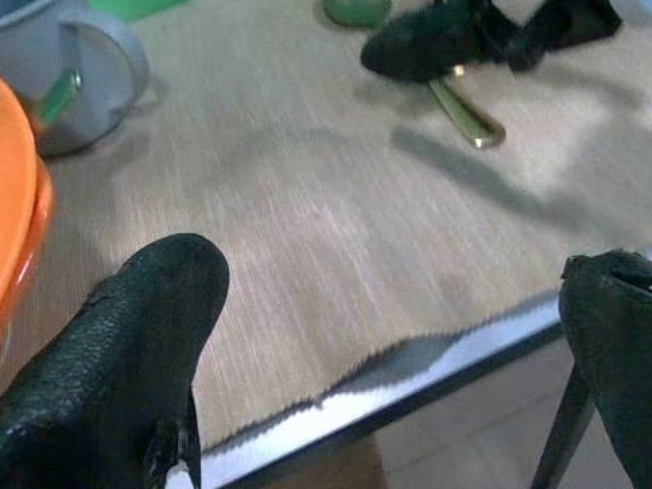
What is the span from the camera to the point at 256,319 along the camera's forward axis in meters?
0.20

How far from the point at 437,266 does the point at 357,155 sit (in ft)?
0.24

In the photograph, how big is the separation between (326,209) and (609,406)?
0.531 ft

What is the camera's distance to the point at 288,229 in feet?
0.76

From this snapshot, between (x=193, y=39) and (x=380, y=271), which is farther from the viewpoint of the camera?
(x=193, y=39)

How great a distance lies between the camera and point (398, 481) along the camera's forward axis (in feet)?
2.52

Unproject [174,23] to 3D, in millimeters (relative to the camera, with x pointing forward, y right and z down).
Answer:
(363, -102, -149)

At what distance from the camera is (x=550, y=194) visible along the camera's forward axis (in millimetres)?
219

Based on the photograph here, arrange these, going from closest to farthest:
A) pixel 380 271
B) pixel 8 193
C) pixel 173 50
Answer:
pixel 8 193, pixel 380 271, pixel 173 50

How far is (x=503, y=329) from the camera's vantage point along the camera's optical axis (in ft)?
0.62

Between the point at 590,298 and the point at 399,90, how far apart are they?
20.9cm

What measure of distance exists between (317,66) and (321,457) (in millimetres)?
210

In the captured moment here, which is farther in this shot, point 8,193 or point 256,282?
point 256,282

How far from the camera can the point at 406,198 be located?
0.754 feet

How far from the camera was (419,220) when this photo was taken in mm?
221

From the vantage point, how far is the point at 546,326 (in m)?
0.19

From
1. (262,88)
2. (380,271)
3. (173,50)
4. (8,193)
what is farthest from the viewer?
(173,50)

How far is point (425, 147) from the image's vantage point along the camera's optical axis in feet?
0.81

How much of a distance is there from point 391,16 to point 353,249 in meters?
0.18

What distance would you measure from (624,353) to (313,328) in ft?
0.43

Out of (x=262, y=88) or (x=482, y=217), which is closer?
(x=482, y=217)

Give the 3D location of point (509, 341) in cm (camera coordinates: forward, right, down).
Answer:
(18.6, 6.3, 3.4)

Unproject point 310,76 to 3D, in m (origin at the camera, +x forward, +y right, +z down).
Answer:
(0.299, -0.009, -0.093)
